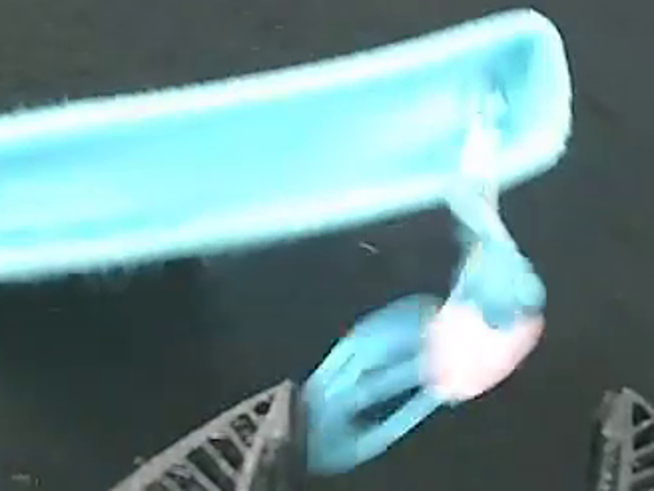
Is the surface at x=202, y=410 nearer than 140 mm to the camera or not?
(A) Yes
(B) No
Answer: (B) No
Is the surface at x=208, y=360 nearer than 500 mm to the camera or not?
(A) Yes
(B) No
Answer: (A) Yes
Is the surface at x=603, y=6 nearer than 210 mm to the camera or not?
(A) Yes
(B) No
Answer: (B) No
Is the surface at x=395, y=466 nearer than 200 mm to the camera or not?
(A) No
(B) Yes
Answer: (A) No
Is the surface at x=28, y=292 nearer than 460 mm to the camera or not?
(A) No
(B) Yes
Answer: (B) Yes
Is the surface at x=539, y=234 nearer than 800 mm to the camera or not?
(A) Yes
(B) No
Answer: (A) Yes
